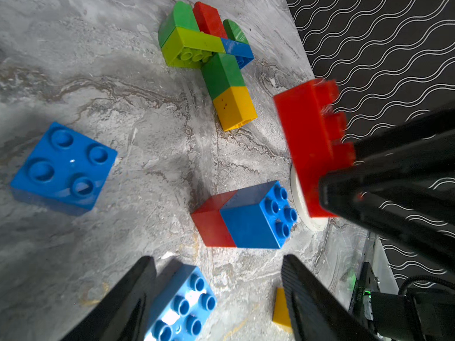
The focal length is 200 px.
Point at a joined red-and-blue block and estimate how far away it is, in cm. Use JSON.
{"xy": [244, 218], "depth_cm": 13.6}
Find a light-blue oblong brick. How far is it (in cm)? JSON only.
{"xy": [181, 302], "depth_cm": 12.7}
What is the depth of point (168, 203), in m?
0.164
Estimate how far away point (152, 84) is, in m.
0.184
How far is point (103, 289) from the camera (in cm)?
12.0
